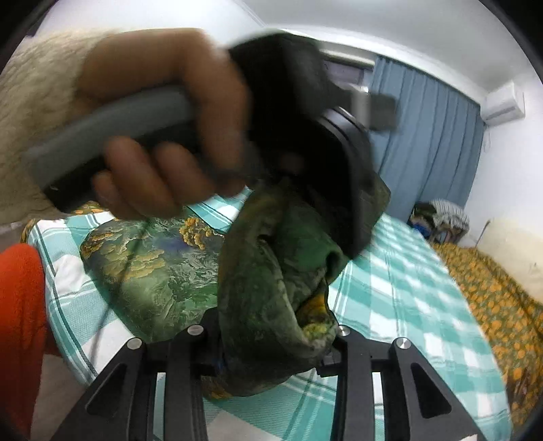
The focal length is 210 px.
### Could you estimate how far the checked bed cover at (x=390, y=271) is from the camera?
The range from the camera to the checked bed cover at (x=390, y=271) is 63.0 centimetres.

